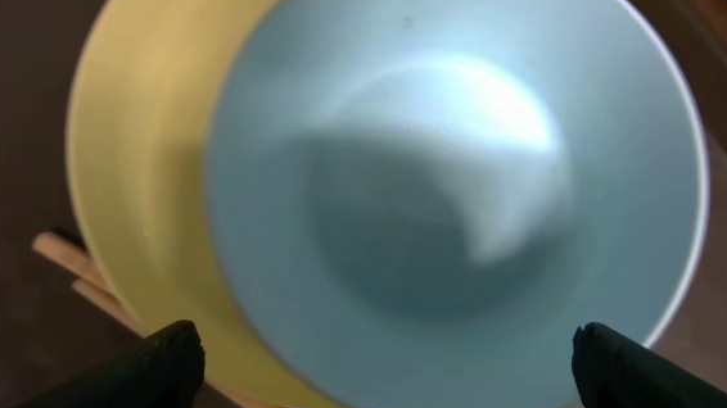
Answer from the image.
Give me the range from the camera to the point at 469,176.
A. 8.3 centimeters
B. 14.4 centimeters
B
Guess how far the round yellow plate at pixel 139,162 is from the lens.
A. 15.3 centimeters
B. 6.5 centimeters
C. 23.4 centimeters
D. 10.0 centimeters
A
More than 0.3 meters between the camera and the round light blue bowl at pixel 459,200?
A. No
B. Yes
A
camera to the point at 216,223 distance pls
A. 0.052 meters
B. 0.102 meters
B
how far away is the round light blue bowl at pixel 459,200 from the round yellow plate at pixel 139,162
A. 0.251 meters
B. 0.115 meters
B
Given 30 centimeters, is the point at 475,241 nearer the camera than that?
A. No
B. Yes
B
